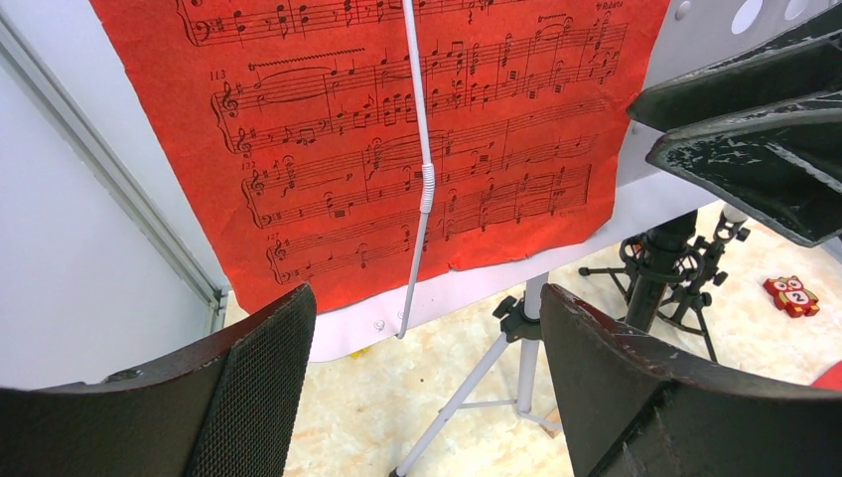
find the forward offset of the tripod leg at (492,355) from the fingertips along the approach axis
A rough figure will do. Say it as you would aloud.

Twelve centimetres

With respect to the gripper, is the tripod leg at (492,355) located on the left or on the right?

Right

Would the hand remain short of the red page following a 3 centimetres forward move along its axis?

Yes

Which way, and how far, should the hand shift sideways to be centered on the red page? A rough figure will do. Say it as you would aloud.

Left: five centimetres

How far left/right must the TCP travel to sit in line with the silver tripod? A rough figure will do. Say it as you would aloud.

Right: nine centimetres

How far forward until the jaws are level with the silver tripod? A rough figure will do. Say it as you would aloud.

Fourteen centimetres

